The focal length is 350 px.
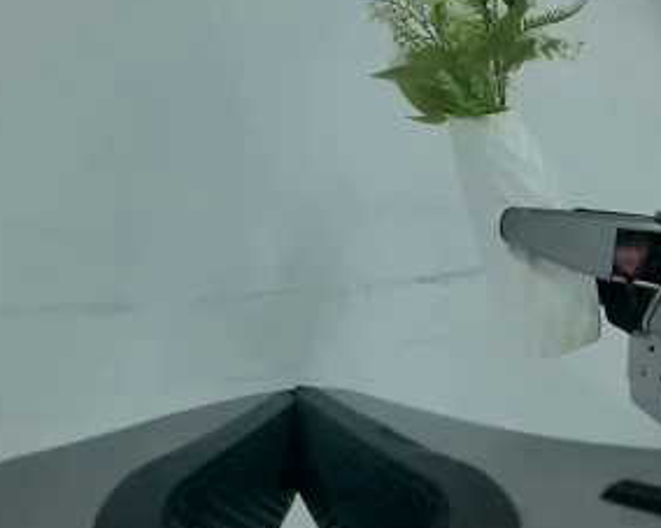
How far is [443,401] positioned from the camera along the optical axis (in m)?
0.63

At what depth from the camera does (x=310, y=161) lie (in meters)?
0.56

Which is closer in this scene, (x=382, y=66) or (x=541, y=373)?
(x=382, y=66)

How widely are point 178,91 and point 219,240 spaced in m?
0.25

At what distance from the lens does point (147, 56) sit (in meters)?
0.46

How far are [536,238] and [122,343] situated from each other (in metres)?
0.51

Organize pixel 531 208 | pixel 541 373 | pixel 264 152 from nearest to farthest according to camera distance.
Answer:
pixel 531 208 < pixel 264 152 < pixel 541 373

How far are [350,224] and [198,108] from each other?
0.31m

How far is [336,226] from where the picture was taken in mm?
572

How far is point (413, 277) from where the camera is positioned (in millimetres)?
620

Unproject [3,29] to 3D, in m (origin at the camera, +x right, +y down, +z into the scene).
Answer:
(-0.554, -0.379, 0.365)

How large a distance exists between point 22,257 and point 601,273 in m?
0.63

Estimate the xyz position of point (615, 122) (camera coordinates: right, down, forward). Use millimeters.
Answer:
(962, -434, 940)

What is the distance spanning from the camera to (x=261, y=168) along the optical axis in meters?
0.53

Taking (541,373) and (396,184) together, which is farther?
(541,373)

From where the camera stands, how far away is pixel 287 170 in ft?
1.79

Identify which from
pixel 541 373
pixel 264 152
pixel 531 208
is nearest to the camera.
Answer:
pixel 531 208

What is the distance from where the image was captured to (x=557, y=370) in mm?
754

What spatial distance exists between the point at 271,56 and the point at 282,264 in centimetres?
36.1

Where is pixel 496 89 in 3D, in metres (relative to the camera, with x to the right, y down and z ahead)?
(0.130, -0.129, 0.235)

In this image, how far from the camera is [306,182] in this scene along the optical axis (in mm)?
556

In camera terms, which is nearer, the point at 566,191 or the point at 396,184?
the point at 396,184

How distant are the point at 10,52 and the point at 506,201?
0.72 metres
